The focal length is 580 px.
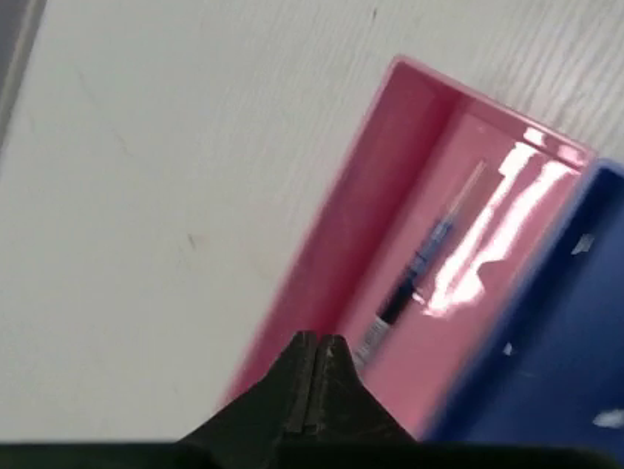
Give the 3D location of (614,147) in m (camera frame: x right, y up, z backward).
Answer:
(0.123, 0.035, -0.232)

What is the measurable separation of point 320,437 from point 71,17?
0.358m

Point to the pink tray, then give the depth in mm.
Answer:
[352,216], 239 mm

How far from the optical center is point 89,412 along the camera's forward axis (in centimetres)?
36.5

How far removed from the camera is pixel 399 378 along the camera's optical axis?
0.878 feet

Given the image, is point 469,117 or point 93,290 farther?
point 93,290

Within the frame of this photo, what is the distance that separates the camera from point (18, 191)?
39.0 cm

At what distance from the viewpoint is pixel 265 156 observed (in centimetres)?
30.5

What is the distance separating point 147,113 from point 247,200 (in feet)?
0.275

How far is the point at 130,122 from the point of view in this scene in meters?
0.346

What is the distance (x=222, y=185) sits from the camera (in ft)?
1.041

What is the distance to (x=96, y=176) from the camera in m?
0.359

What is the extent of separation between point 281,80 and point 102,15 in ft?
0.425

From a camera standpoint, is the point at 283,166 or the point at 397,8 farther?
the point at 283,166

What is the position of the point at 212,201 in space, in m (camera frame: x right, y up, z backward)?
(-0.054, 0.017, -0.321)

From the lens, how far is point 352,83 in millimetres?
283

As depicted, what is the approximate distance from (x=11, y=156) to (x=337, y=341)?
33.6 cm

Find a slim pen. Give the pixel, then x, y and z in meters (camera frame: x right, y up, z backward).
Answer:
(414, 277), at (0.047, -0.020, -0.263)

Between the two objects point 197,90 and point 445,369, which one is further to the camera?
point 197,90
